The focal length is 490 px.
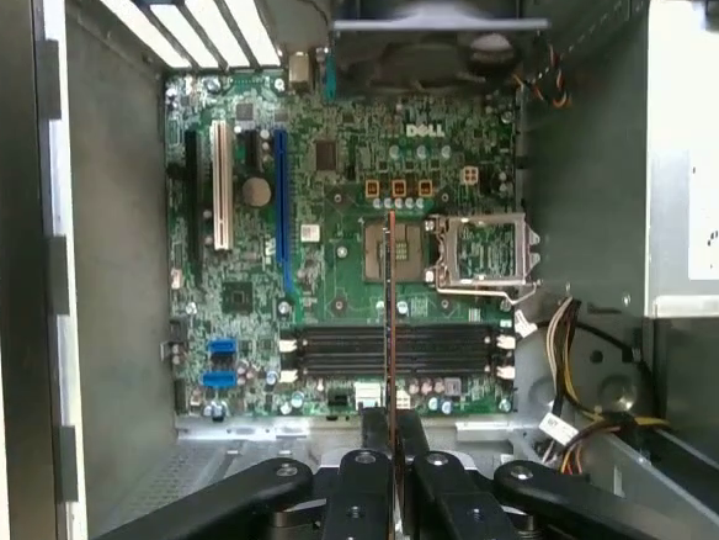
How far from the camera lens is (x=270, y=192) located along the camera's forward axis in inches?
13.24

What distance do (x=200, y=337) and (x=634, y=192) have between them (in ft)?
0.929

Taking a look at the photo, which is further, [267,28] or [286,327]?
[286,327]

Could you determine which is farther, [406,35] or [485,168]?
[485,168]

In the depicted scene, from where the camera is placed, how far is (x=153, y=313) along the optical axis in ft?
1.060

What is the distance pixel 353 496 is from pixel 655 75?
0.202 meters

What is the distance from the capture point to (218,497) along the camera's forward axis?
0.099 m

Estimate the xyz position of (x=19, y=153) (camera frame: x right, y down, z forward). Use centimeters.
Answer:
(-12.9, -4.4, 18.2)

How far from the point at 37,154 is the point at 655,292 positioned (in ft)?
0.840

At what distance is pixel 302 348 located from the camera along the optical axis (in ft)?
1.109

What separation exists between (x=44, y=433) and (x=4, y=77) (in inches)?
5.38

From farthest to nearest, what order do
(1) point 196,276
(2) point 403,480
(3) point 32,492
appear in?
(1) point 196,276, (3) point 32,492, (2) point 403,480

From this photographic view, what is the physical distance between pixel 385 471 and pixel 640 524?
0.051 m

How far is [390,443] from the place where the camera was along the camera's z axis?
14.3 centimetres

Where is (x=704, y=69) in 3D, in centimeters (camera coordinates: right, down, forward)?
(14.1, -8.2, 19.8)

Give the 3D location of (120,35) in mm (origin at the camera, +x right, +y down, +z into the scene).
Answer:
(-137, -134, 275)

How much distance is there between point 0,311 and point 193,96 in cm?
20.9

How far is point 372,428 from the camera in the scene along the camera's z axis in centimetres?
14.4

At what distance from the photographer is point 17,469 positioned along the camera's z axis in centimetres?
18.4

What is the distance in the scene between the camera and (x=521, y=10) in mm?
200

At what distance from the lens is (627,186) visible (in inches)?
8.48

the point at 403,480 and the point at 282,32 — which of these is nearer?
the point at 403,480

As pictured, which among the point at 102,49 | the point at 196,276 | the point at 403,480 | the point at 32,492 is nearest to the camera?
the point at 403,480
